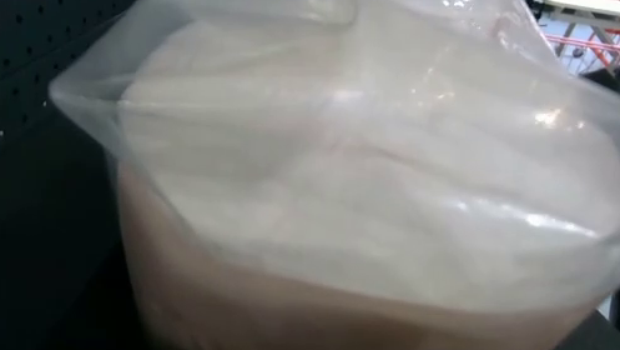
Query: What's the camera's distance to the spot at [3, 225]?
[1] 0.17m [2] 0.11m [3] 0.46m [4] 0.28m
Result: [4] 0.28m
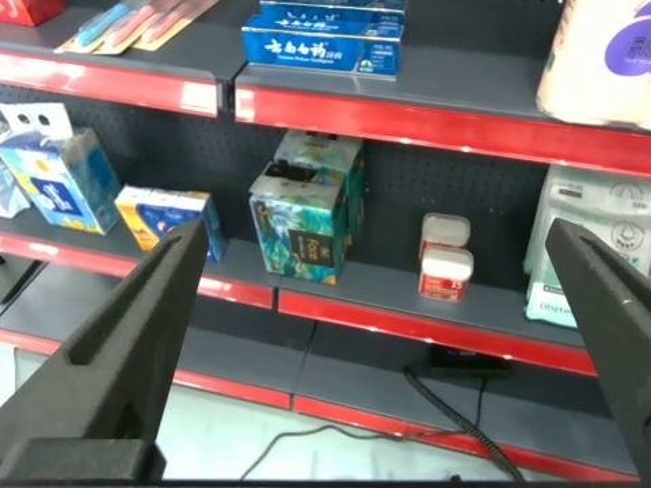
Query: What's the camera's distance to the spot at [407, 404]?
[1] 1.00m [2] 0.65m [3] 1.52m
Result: [1] 1.00m
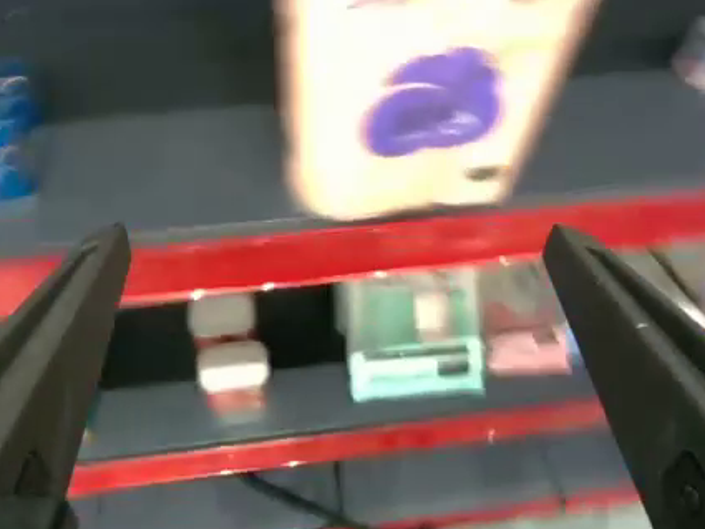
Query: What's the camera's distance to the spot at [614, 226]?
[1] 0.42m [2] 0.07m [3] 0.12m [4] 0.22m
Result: [1] 0.42m
